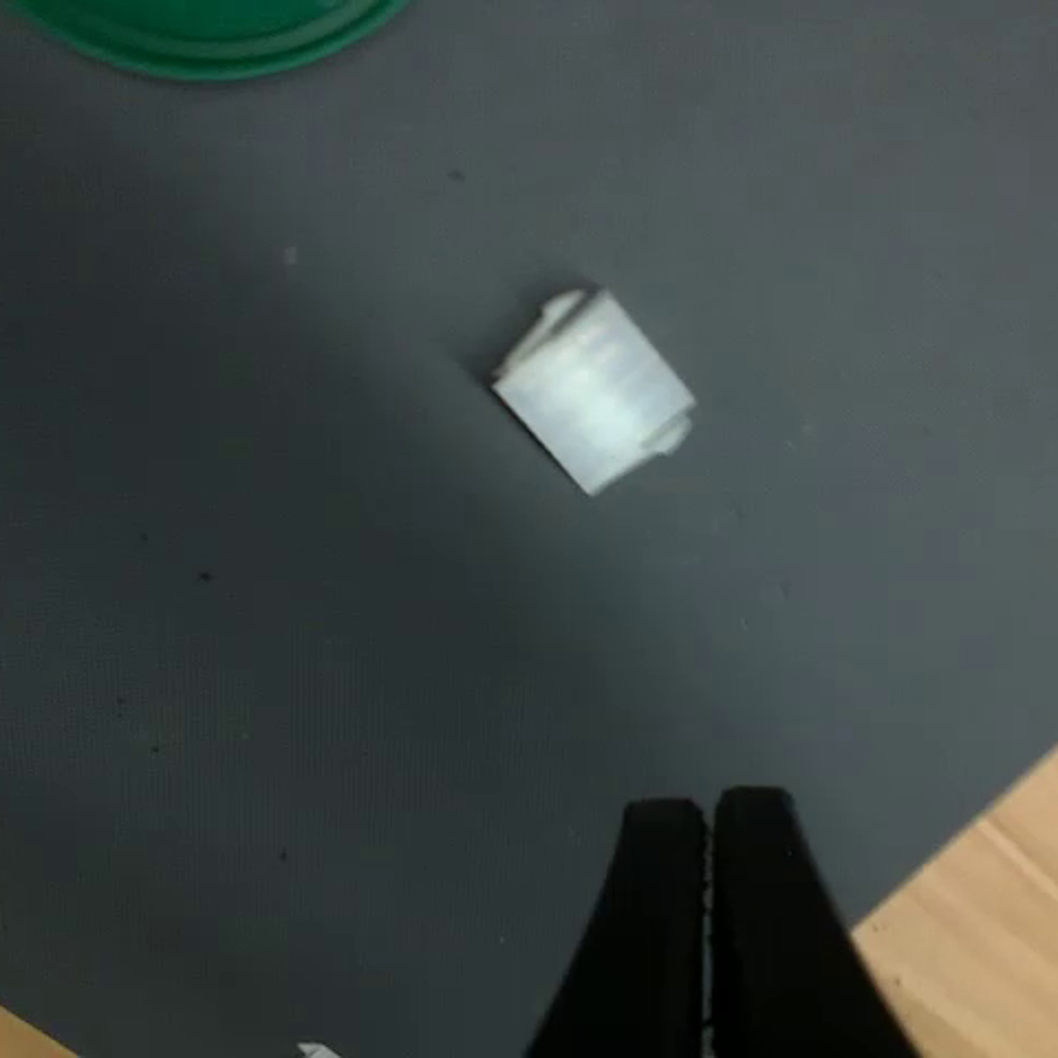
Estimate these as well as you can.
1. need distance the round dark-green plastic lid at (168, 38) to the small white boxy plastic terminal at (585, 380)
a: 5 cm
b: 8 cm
b: 8 cm
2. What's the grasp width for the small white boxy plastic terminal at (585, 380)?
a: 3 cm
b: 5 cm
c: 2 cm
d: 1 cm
a: 3 cm
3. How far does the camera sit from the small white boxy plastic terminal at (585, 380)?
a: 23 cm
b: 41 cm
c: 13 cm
a: 23 cm
